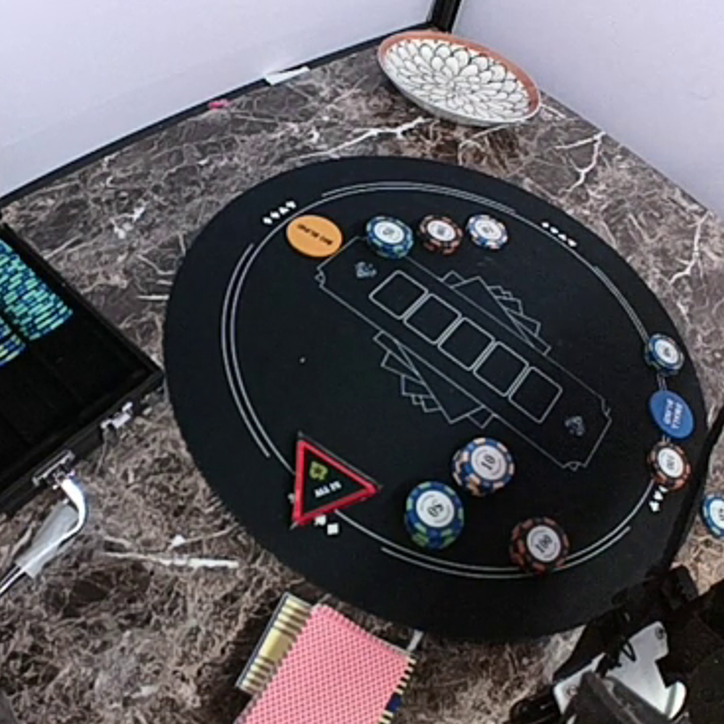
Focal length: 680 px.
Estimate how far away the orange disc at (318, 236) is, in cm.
61.6
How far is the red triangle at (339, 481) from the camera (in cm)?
46.8
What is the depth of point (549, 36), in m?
0.85
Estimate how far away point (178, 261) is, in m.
0.56
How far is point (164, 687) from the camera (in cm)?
36.9
